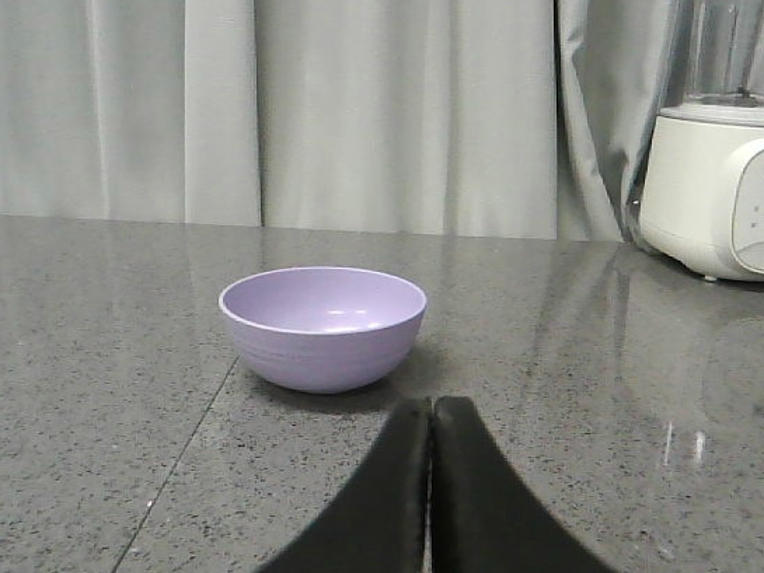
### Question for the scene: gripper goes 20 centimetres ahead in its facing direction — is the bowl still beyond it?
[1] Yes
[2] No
1

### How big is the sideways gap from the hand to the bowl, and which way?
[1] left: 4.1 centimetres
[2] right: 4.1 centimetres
1

